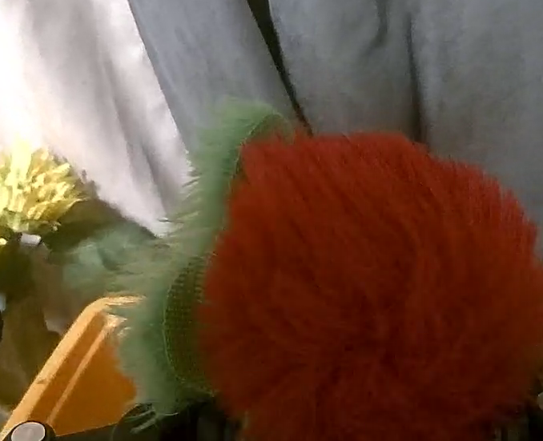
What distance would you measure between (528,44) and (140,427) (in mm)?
265

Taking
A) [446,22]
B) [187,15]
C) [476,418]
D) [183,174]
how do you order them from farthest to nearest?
[183,174], [187,15], [446,22], [476,418]

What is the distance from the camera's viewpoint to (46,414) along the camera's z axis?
10.77 inches

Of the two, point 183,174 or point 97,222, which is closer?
point 97,222

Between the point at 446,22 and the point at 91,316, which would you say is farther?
the point at 91,316

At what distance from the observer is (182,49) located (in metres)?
0.32

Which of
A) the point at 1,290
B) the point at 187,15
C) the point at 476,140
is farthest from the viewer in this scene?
the point at 1,290

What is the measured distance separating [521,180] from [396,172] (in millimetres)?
247

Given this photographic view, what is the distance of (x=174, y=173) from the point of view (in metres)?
0.46

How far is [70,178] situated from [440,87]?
289 mm

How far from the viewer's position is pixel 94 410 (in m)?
0.32

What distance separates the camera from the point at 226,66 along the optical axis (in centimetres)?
31.0

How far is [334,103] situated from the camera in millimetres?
326

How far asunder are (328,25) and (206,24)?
0.08 metres

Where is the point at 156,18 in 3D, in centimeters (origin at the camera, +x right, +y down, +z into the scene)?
(-8.6, -14.1, 32.6)

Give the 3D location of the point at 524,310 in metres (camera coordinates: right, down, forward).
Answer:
(0.042, 0.016, 0.074)

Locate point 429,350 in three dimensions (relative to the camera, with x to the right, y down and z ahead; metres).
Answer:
(0.023, 0.020, 0.070)

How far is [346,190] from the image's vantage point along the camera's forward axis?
79 mm

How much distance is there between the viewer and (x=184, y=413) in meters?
0.09

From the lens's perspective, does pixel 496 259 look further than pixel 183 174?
No

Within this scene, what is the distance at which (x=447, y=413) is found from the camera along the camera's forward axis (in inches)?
2.75

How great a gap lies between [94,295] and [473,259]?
0.34m

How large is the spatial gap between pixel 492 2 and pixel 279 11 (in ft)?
0.45
